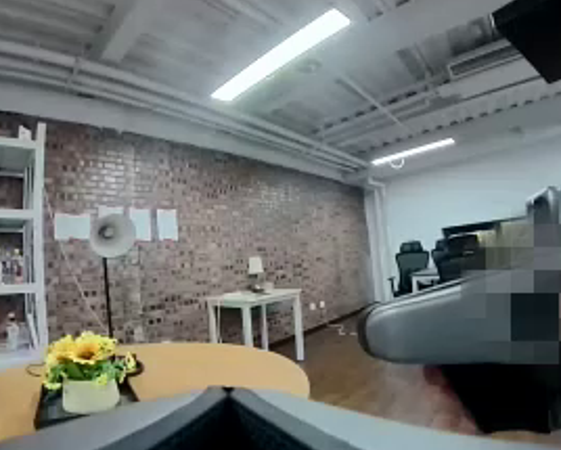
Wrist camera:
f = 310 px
Which lies at a shorter distance from the camera: the flower at [84, 369] or the spot at pixel [24, 227]?
=> flower at [84, 369]
Determine the distance from the spot at pixel [24, 227] to the flower at [84, 369]. Measure in cm. Number only.
=> 187
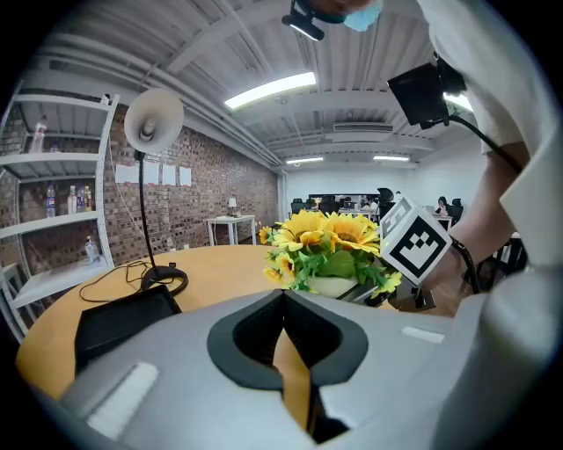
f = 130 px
Which lies at a shorter distance from the camera: the spot at pixel [273, 134] or the spot at pixel [368, 153]?
=> spot at pixel [273, 134]
Determine the distance from the spot at pixel [218, 210] to the spot at pixel [368, 153]. Measure in cm. Number only.
=> 530
